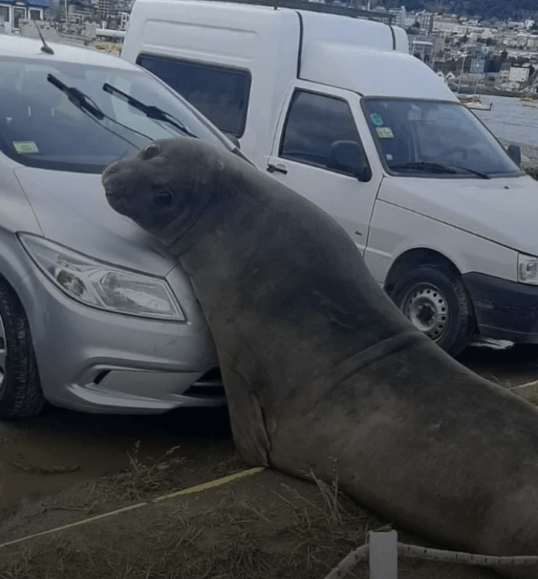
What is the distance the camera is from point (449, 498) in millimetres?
3818

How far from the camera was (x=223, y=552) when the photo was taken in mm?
3680

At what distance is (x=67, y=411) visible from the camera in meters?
5.53

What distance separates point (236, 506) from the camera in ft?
13.3

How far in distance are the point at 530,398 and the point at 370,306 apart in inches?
61.4

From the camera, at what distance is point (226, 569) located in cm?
359

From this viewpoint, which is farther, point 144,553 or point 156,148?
point 156,148

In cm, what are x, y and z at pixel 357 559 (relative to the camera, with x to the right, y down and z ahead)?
(26, 78, 271)

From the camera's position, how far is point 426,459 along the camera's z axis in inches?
156

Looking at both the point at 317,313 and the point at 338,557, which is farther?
the point at 317,313

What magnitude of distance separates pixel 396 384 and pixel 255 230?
3.78 feet

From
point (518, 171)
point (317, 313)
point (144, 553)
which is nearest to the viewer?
point (144, 553)

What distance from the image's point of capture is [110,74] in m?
6.51

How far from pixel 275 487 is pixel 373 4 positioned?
9.74 m

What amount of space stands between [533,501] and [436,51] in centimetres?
5353

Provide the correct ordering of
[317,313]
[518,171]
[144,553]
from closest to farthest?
1. [144,553]
2. [317,313]
3. [518,171]

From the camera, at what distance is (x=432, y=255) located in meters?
7.43

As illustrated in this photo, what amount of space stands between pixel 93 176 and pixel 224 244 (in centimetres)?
98

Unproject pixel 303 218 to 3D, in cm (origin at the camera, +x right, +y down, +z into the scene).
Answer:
(18, -38, 502)

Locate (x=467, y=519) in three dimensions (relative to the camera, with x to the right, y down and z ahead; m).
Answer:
(0.79, 0.91, 3.75)

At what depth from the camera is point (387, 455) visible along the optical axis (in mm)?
4062

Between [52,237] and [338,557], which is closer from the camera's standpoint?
[338,557]

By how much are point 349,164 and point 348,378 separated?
369 centimetres
